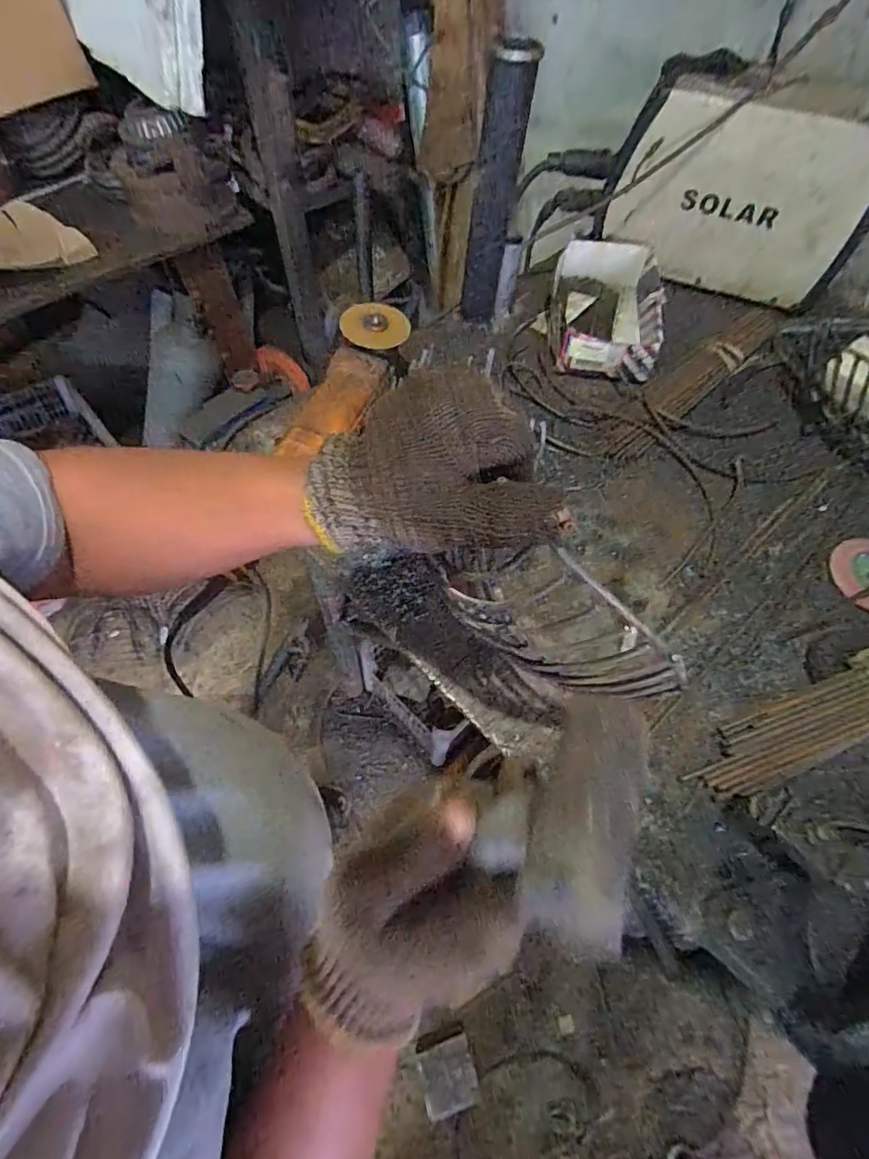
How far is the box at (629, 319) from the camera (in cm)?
74.6
